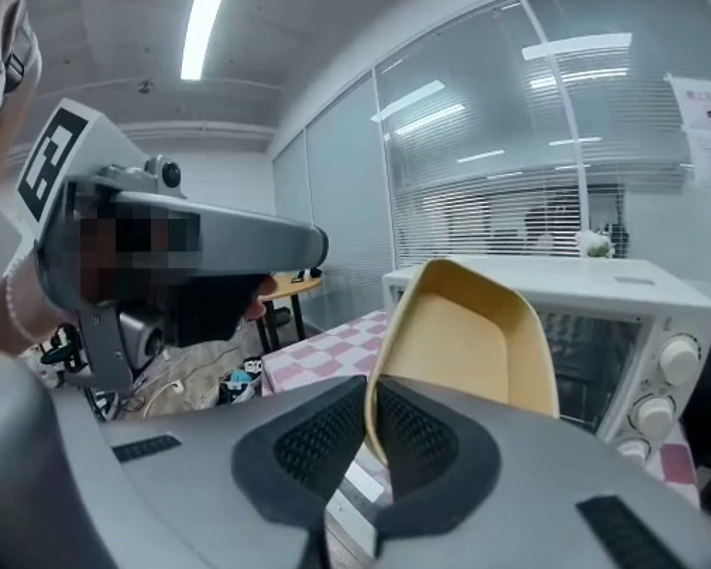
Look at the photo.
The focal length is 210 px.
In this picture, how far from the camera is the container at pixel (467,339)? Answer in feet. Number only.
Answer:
0.5
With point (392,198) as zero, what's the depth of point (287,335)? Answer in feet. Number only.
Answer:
4.0
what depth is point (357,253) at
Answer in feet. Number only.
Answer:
5.7
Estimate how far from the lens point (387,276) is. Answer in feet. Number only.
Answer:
1.1
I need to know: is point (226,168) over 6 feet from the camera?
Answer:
yes
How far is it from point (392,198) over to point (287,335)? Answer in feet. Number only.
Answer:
6.6
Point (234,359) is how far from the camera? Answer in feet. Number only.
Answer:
6.8
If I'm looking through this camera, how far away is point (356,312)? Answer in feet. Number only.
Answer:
6.4
